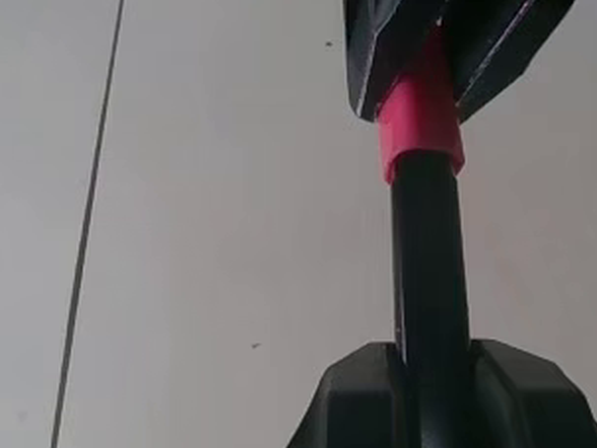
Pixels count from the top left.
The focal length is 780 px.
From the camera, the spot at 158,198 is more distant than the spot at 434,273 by 0.121 metres.
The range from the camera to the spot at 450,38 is 0.105 metres.
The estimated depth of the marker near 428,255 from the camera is 0.094 metres.
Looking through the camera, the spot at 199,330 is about 0.186 metres away.
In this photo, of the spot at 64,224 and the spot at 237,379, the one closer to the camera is the spot at 237,379.
